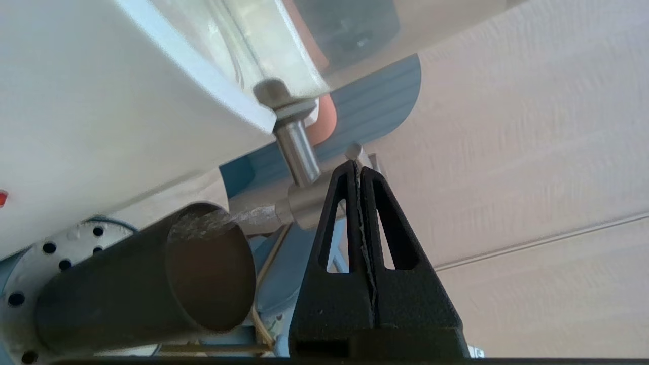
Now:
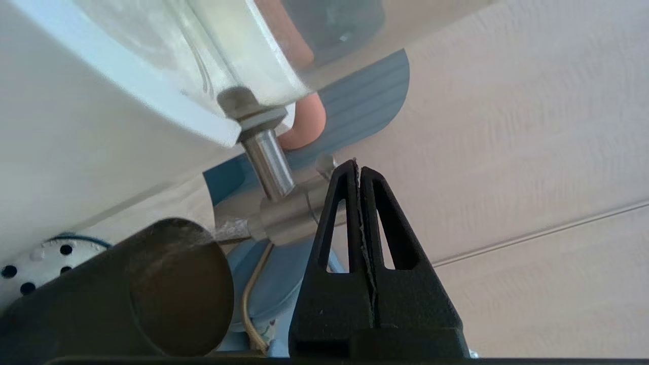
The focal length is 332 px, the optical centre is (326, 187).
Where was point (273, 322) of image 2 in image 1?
[280, 317]
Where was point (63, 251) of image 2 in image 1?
[95, 233]
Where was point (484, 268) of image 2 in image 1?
[490, 273]
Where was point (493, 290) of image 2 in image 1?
[498, 295]
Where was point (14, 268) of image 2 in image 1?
[53, 246]
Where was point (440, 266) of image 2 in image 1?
[447, 269]
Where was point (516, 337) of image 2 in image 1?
[521, 343]
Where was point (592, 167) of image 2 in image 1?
[603, 174]
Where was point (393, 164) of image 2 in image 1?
[402, 166]
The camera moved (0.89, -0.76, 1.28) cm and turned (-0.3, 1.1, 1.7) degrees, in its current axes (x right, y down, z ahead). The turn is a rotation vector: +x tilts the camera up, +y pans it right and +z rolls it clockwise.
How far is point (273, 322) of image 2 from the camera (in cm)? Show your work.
In image 1: (280, 317)
Lens distortion: small
Without the rotation = (280, 317) rotated by (0.3, -1.1, -1.7) degrees = (277, 317)
Shift in y = 317 - 322 = -5 px, too small to triangulate
Depth ≈ 76.3 cm
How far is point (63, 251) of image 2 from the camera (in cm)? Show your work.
In image 1: (95, 233)
Lens distortion: small
Without the rotation = (95, 233) rotated by (0.3, -1.1, -1.7) degrees = (87, 239)
Shift in x = 87 - 63 = 24 px
Pixels from centre = 87 - 326 = -239 px
Depth = (focal length × move right - pixels from centre × move ahead) / shift = (332 × 0.89 - (-239) × 1.28) / 24 = (295.48 - (-305.92)) / 24 = 601.4 / 24 = 25.1 cm
